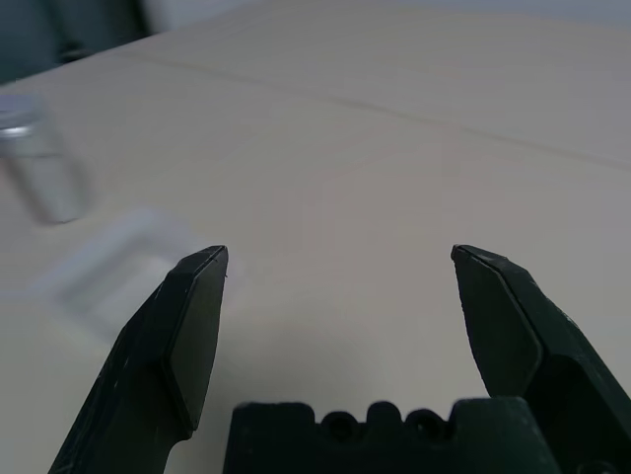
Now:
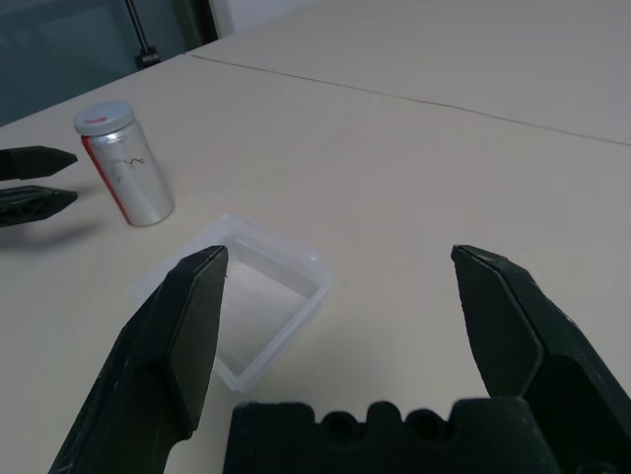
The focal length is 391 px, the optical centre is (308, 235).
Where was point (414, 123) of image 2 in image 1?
[334, 124]
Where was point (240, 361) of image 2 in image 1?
hidden
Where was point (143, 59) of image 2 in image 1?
[66, 54]
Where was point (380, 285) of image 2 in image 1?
[290, 274]
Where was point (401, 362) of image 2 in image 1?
[305, 343]
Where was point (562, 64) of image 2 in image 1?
[468, 73]
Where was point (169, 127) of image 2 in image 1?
[90, 124]
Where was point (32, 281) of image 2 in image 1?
out of view
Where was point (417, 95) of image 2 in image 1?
[339, 97]
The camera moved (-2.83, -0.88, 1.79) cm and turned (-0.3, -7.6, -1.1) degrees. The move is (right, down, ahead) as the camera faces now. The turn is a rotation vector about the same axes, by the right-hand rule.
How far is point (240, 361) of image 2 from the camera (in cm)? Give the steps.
Match in image 1: hidden, so can't triangulate
Estimated depth ~ 27.0 cm
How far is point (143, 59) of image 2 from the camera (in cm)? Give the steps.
Match in image 1: (66, 54)
Lens distortion: small
Corrected for the turn = (66, 54) rotated by (0.3, 7.6, 1.1) degrees = (135, 60)
Disparity in x = 135 - 143 = -8 px, too small to triangulate
Estimated depth ~ 85.1 cm
